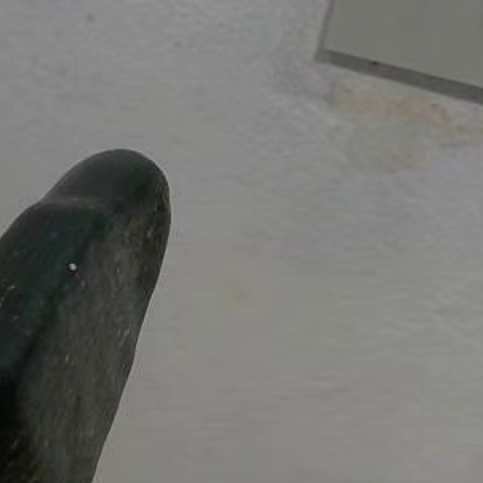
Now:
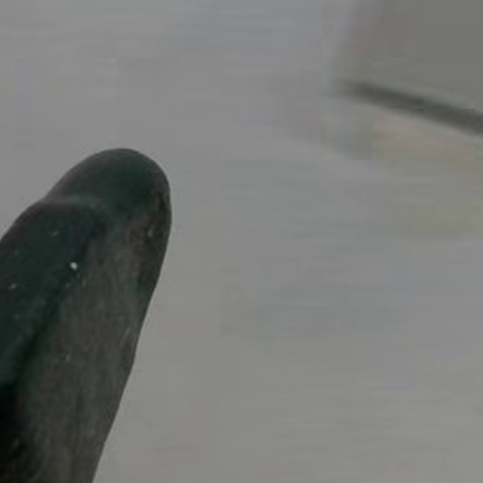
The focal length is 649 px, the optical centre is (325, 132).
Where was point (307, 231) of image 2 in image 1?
[189, 157]
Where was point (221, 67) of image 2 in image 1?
[101, 32]
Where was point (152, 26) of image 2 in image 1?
[45, 5]
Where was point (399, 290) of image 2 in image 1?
[270, 201]
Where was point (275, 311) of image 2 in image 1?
[176, 225]
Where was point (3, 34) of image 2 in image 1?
out of view
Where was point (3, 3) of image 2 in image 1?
out of view
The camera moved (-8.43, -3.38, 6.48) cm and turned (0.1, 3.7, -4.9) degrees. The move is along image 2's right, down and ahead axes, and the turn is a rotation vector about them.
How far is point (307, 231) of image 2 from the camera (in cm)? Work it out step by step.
Match in image 1: (189, 157)
Lens distortion: small
Corrected for the turn = (189, 157) rotated by (-0.1, -3.7, 4.9) degrees = (143, 145)
Disparity in x = 143 - 307 = -164 px
Pixels from centre = 143 - 325 = -182 px
Depth = (focal length * move right - pixels from centre * move ahead) / disparity = (649 * (-8.43) - (-182) * 6.48) / (-164) = (-5471.07 - (-1179.36)) / (-164) = -4291.71 / (-164) = 26.2 cm
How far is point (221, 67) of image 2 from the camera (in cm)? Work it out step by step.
Match in image 1: (101, 32)
Lens distortion: small
Corrected for the turn = (101, 32) rotated by (-0.1, -3.7, 4.9) degrees = (63, 10)
Disparity in x = 63 - 221 = -158 px
Pixels from centre = 63 - 325 = -262 px
Depth = (focal length * move right - pixels from centre * move ahead) / disparity = (649 * (-8.43) - (-262) * 6.48) / (-158) = (-5471.07 - (-1697.76)) / (-158) = -3773.31 / (-158) = 23.9 cm
